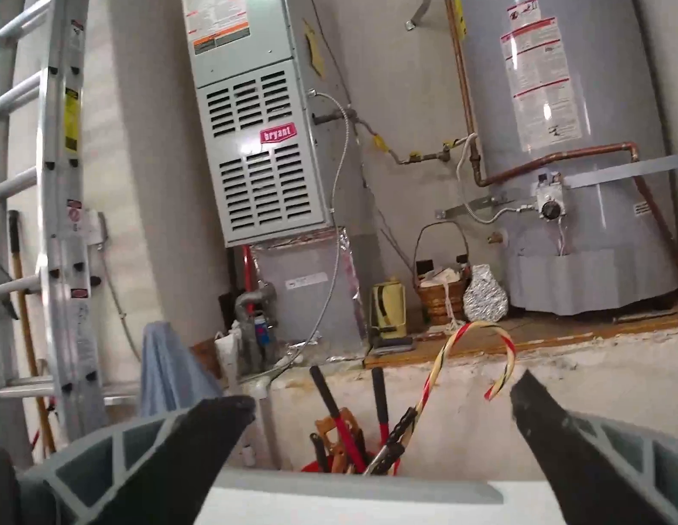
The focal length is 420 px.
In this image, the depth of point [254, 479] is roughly 15.4 inches.
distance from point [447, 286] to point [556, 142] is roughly 23.1 inches
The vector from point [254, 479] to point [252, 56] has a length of 48.8 inches.
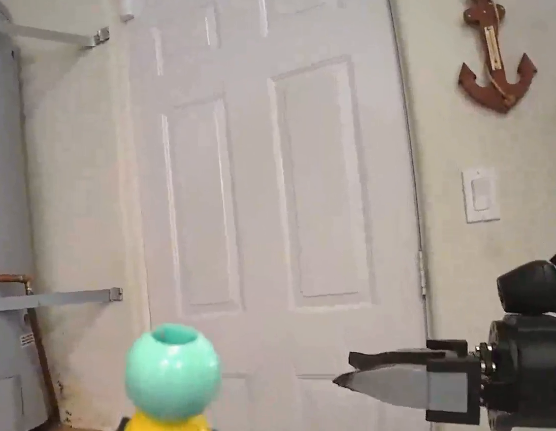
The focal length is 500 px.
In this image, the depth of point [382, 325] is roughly 48.3 inches.
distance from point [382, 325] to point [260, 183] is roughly 19.4 inches
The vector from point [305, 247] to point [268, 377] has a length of 14.4 inches.
